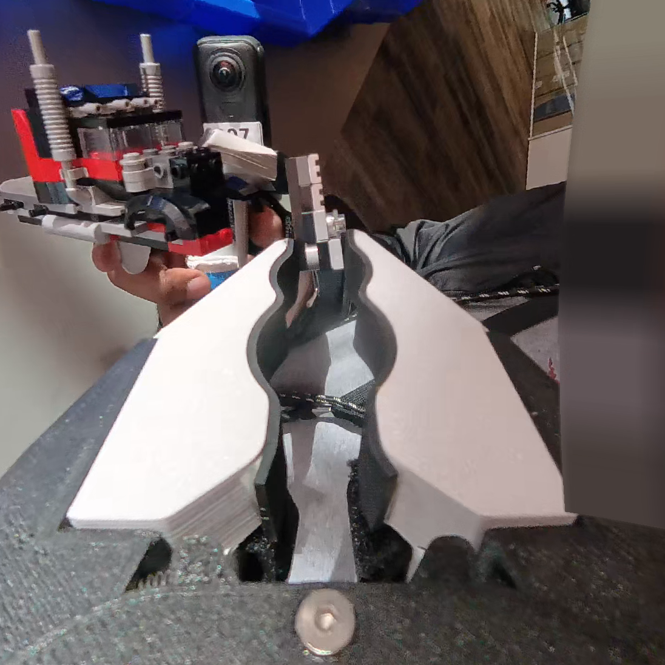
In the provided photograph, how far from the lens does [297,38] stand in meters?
0.412

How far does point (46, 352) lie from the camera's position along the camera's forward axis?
0.858 feet

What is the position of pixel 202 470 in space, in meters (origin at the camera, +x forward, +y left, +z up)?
(0.072, 0.019, -0.019)

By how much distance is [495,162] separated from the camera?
4082 millimetres

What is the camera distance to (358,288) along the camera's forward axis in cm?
12.5

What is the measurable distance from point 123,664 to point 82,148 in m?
0.155

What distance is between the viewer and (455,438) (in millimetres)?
77

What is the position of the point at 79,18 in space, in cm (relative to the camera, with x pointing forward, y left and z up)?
(28.6, 15.8, 19.7)

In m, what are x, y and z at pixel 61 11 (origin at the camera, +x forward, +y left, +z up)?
(0.276, 0.164, 0.195)

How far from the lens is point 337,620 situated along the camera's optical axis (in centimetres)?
5.5

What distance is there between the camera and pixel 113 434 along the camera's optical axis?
0.076 meters

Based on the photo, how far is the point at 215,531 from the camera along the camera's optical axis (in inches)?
2.75

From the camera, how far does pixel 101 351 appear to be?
0.287m
